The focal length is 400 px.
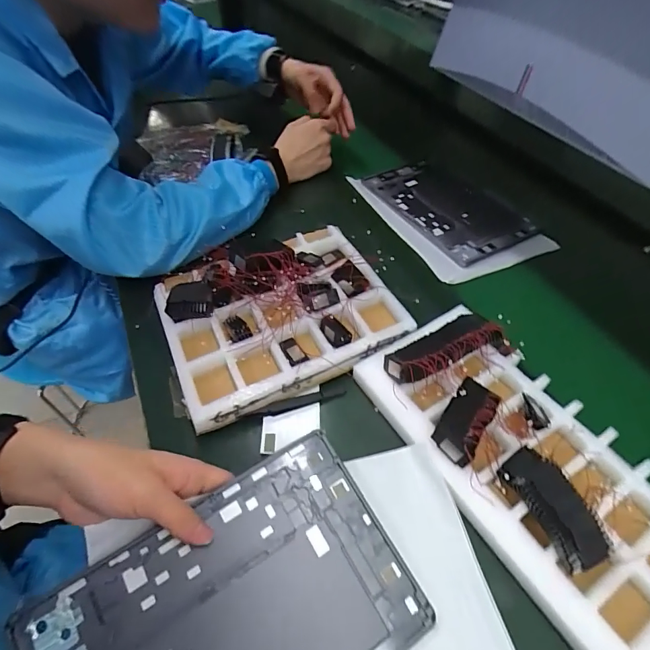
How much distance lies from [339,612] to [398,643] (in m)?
0.05

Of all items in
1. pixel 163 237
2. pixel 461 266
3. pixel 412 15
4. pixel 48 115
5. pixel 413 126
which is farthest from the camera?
pixel 412 15

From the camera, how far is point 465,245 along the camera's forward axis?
1.872 ft

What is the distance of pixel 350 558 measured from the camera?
0.32 m

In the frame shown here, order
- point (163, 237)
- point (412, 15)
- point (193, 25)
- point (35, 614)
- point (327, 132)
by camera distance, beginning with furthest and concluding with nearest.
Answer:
point (412, 15) > point (193, 25) > point (327, 132) > point (163, 237) > point (35, 614)

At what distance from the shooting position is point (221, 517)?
321 mm

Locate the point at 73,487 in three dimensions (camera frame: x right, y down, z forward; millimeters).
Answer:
(-176, 113, 279)

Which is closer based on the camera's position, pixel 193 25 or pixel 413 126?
pixel 193 25

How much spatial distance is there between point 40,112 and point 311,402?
392 millimetres

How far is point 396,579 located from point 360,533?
41mm

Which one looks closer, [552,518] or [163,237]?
[552,518]

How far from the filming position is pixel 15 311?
607mm

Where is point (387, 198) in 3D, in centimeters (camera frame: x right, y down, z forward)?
(10.1, -20.4, 64.9)

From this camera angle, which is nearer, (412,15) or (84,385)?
(84,385)

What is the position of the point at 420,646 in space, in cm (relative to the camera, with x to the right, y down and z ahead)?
(6.9, 23.1, 28.8)

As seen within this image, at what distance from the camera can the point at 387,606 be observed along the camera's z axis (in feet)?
0.99

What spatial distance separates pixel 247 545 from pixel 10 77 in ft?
1.54

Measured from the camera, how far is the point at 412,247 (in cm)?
56.5

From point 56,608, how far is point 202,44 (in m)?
0.82

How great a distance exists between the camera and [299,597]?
30.1 cm

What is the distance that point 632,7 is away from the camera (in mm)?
487

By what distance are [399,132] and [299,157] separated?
0.47 meters

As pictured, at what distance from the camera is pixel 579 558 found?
0.29 m
